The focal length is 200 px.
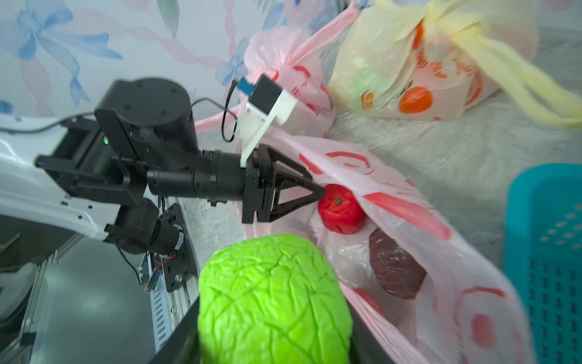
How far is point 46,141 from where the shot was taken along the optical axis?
0.190 meters

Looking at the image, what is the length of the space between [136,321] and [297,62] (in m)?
0.569

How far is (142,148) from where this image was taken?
0.180 m

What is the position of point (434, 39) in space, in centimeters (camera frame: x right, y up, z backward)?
(21.9, 18.7, -28.7)

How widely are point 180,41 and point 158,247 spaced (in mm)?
477

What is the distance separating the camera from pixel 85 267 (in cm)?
56.8

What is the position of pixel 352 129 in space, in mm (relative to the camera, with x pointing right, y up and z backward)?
(145, 97, -409)

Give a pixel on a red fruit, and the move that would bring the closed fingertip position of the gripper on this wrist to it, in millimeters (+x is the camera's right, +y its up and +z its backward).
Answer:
[340,209], offset (82, 15, -182)

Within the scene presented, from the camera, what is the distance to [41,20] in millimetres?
418

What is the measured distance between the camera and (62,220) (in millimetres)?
307

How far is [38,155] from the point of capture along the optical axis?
0.185 meters

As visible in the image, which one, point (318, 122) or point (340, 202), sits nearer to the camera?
point (340, 202)

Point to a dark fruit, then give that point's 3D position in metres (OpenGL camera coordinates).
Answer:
(395, 267), at (0.127, -0.088, -0.223)

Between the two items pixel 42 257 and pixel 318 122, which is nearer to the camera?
pixel 318 122

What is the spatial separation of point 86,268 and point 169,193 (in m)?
0.573

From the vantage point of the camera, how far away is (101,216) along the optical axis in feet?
1.051

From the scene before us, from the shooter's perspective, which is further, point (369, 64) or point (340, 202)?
point (369, 64)

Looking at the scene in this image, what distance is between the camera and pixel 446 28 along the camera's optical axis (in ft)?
0.908

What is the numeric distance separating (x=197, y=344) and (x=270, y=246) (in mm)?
35
